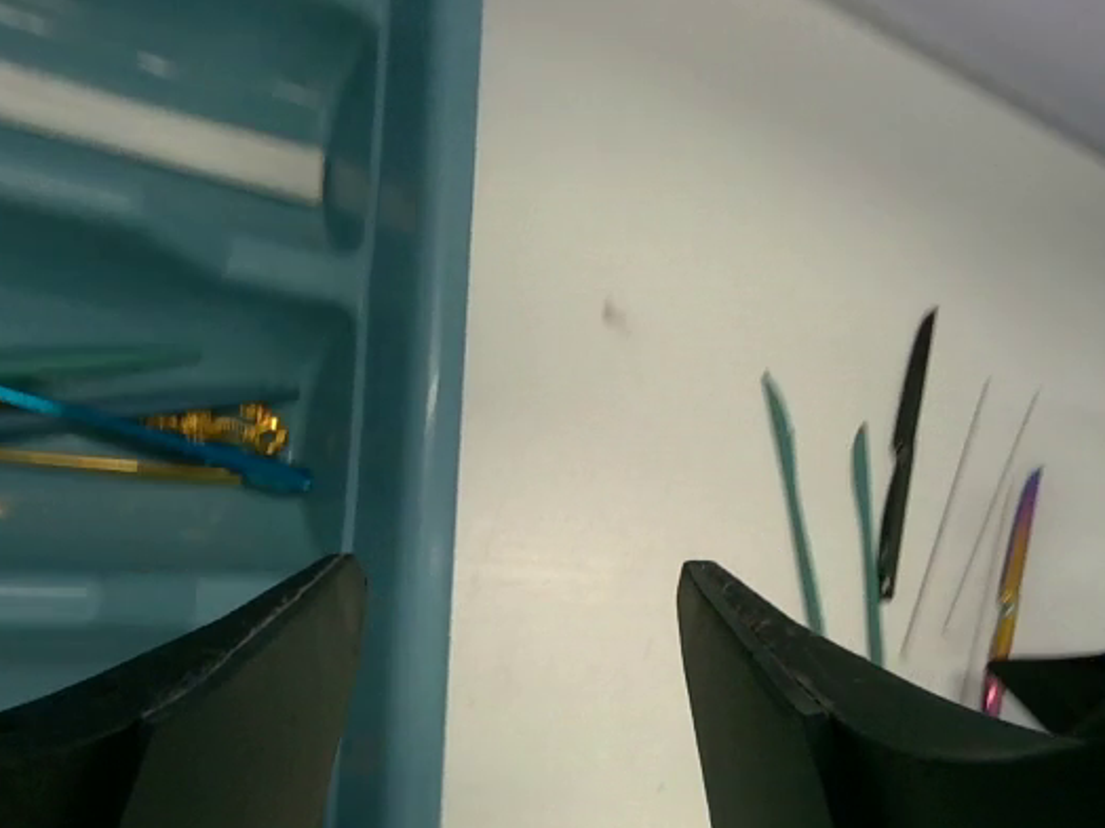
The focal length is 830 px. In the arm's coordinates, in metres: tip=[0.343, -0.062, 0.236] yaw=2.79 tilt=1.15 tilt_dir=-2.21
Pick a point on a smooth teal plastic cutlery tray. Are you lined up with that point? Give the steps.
Smooth teal plastic cutlery tray: at (405, 384)
Going straight down, the gripper lands at: (246, 604)
Offset right in the picture ≈ 0.028 m
Offset up in the picture ≈ 0.072 m
Picture right, in the arm's axes = (cos(yaw), sin(yaw)) = (cos(2.79), sin(2.79)) = (-0.939, 0.344)
Picture up, in the arm's axes = (-sin(yaw), cos(yaw)) = (-0.344, -0.939)
Move = offset right * picture right + offset up * picture up = 0.028 * (-0.939, 0.344) + 0.072 * (-0.344, -0.939) = (-0.051, -0.058) m
New position = tip + move = (0.343, -0.062) + (-0.051, -0.058) = (0.292, -0.120) m
Distance to move = sqrt((-0.051)^2 + (-0.058)^2) = 0.077 m
Lined up (within 0.02 m)? 0.077 >= 0.02, so no
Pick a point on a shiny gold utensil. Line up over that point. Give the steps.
Shiny gold utensil: at (211, 428)
Going straight down, the gripper lands at: (246, 604)
Offset right in the picture ≈ -0.020 m
Offset up in the picture ≈ 0.066 m
Picture right, in the arm's axes = (cos(yaw), sin(yaw)) = (cos(2.79), sin(2.79)) = (-0.939, 0.344)
Picture up, in the arm's axes = (-sin(yaw), cos(yaw)) = (-0.344, -0.939)
Move = offset right * picture right + offset up * picture up = -0.020 * (-0.939, 0.344) + 0.066 * (-0.344, -0.939) = (-0.004, -0.069) m
New position = tip + move = (0.343, -0.062) + (-0.004, -0.069) = (0.339, -0.131) m
Distance to move = sqrt((-0.004)^2 + (-0.069)^2) = 0.069 m
Lined up already (within 0.02 m)? 0.069 >= 0.02, so no
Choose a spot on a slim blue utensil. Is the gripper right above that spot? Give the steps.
Slim blue utensil: at (98, 414)
Going straight down, the gripper lands at: (246, 604)
Offset right in the picture ≈ -0.060 m
Offset up in the picture ≈ 0.064 m
Picture right, in the arm's axes = (cos(yaw), sin(yaw)) = (cos(2.79), sin(2.79)) = (-0.939, 0.344)
Picture up, in the arm's axes = (-sin(yaw), cos(yaw)) = (-0.344, -0.939)
Move = offset right * picture right + offset up * picture up = -0.060 * (-0.939, 0.344) + 0.064 * (-0.344, -0.939) = (0.034, -0.081) m
New position = tip + move = (0.343, -0.062) + (0.034, -0.081) = (0.377, -0.143) m
Distance to move = sqrt(0.034^2 + (-0.081)^2) = 0.088 m
Lined up (within 0.02 m)? 0.088 >= 0.02, so no
